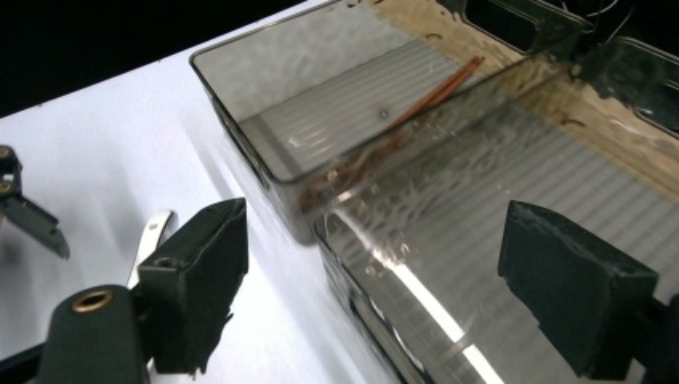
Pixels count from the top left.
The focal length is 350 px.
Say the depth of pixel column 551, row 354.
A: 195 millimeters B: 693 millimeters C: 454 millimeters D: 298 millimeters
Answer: A
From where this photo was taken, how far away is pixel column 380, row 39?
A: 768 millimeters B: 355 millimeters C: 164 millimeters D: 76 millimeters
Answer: B
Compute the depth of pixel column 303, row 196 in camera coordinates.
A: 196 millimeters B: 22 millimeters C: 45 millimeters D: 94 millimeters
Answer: A
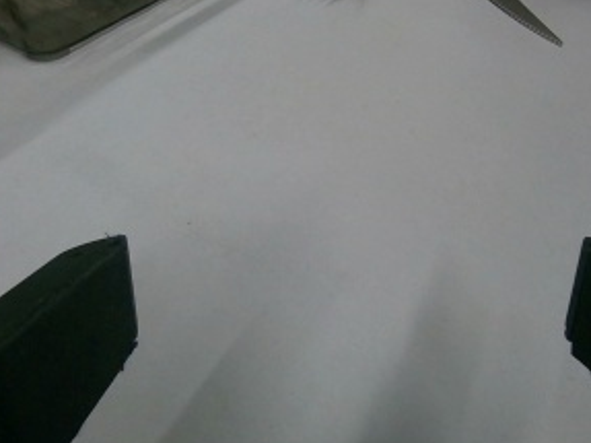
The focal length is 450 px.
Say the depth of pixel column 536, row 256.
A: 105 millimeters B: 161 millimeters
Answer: B
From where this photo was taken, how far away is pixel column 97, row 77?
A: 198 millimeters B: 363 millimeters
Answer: A
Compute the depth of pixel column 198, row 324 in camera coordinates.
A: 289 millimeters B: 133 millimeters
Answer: B
